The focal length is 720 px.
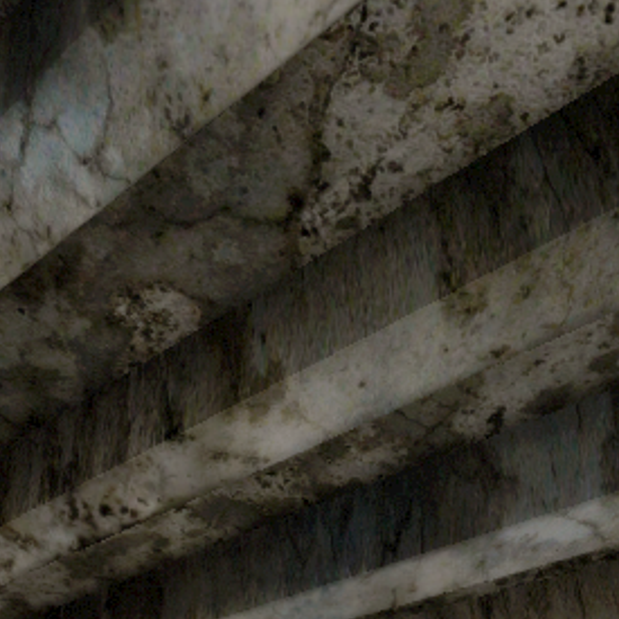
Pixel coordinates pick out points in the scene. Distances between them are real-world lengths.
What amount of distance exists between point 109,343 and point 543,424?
796 millimetres

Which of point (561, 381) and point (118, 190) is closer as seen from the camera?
point (118, 190)

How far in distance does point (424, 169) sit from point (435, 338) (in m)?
0.23

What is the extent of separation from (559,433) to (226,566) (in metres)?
0.74

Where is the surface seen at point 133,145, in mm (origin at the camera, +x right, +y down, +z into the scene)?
(-211, -185, 878)

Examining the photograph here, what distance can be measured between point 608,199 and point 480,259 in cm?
15

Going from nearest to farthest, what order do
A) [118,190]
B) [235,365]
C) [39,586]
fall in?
[118,190], [235,365], [39,586]

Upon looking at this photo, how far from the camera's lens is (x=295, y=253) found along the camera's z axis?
3.85 ft

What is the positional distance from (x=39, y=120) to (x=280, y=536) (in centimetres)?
103

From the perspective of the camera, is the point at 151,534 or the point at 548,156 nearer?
the point at 548,156

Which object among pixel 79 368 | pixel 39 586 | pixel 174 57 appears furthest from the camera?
pixel 39 586

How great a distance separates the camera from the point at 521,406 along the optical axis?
54.8 inches

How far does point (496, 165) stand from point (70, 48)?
57cm

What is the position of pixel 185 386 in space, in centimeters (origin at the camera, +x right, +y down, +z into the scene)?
(-21, 13, 121)

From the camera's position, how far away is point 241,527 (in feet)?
5.21

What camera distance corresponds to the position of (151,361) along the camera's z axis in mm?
1276

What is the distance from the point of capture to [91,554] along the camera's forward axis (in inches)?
64.6

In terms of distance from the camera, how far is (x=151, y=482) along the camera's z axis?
1.24 meters

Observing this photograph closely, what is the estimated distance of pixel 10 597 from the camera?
1758 mm

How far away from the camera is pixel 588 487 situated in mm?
1310

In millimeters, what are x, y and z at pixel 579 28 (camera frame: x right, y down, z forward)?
(296, -308, 1023)

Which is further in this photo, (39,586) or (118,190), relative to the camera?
(39,586)

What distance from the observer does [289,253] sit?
117 cm
